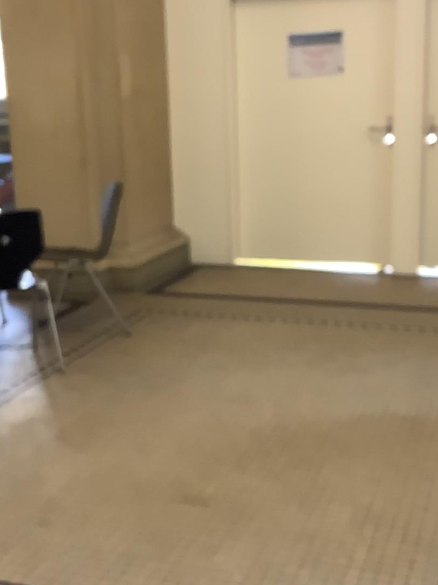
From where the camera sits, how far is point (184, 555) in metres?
2.62

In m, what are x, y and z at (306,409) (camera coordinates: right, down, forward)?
(0.37, 0.50, 3.77)

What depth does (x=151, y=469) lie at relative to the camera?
321 cm

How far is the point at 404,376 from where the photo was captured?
4109mm

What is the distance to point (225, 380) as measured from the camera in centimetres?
416

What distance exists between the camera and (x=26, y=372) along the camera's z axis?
14.3 feet

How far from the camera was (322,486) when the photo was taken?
9.98ft

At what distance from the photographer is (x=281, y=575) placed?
250 cm

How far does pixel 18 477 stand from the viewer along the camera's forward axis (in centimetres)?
317

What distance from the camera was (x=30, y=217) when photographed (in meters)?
4.24
